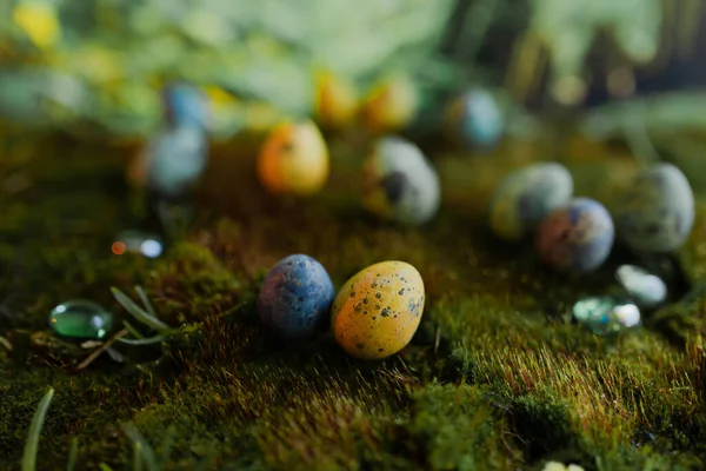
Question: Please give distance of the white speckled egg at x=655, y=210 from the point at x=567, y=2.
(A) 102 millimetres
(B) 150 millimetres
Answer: B

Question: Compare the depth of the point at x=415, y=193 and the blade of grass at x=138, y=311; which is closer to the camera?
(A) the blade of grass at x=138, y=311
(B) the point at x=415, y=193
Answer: A

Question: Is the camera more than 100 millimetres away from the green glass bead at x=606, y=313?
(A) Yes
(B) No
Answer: A

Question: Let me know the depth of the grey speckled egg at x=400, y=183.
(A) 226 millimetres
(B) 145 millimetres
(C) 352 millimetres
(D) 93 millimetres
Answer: C

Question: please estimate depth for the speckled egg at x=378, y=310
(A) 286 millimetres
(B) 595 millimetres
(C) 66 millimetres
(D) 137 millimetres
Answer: A

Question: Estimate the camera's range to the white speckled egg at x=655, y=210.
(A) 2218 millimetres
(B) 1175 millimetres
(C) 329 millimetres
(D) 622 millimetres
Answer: C

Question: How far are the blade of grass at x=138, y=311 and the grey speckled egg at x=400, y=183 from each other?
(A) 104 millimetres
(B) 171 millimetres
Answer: A

